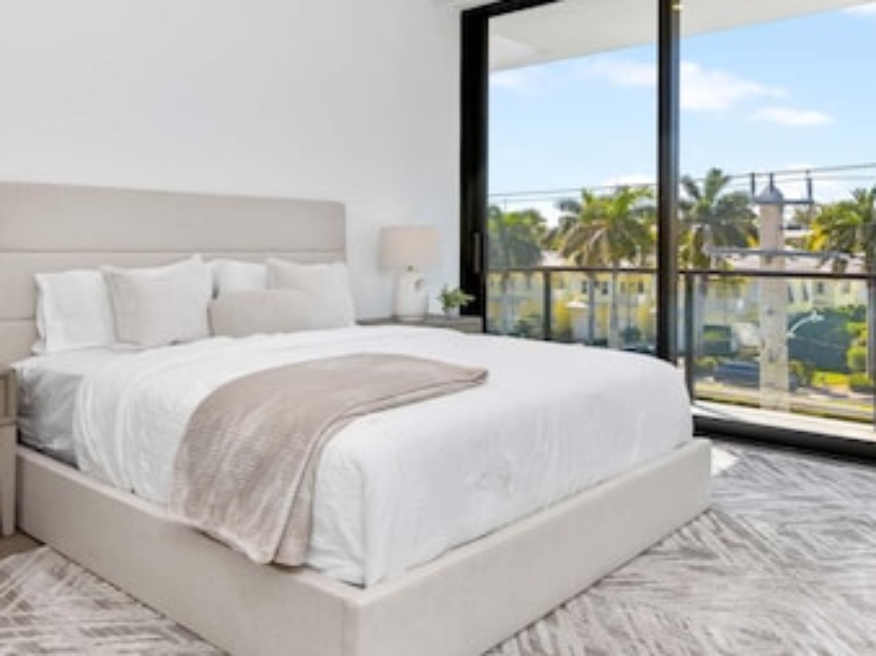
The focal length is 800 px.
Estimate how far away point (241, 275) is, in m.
3.898
